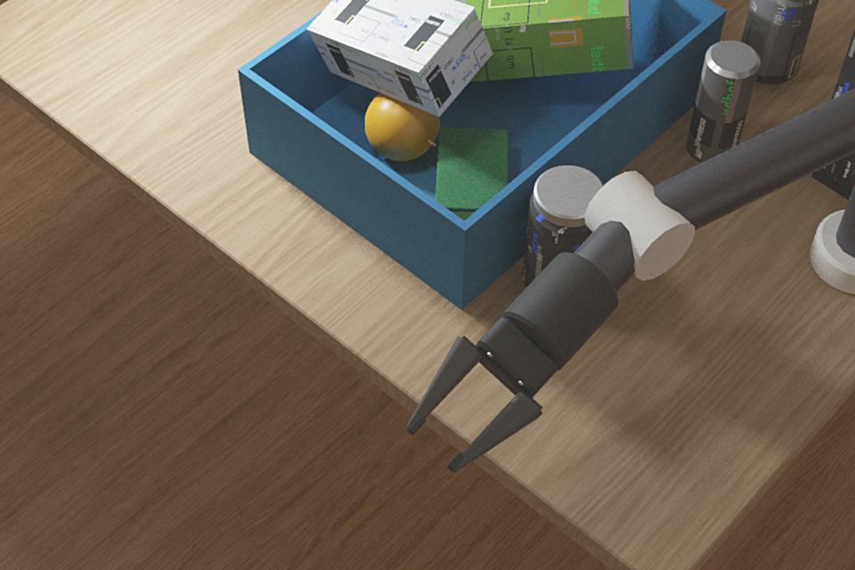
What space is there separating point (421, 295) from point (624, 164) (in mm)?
269

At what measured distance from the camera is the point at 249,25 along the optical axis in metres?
1.562

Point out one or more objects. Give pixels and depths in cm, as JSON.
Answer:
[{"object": "box", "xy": [554, 36], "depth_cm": 139.7}]

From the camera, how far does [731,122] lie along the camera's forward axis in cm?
137.9

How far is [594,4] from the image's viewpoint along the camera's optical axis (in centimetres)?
139.8

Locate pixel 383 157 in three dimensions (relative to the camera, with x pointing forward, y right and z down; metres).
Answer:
(1.436, -0.046, -0.134)

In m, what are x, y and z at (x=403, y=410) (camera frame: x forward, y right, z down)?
(2.163, -0.039, 0.197)

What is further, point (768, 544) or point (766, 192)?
point (768, 544)

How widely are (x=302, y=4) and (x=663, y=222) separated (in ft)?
2.023

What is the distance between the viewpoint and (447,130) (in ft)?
4.638

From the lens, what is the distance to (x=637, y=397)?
1261 mm

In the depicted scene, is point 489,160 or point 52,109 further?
point 52,109

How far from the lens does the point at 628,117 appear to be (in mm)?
1364

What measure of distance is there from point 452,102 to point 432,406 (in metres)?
0.485

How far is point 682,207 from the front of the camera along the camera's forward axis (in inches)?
45.81

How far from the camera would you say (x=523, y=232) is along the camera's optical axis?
1326 mm

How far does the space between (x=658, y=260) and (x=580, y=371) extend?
0.511 feet

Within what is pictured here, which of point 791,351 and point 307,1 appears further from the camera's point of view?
point 307,1
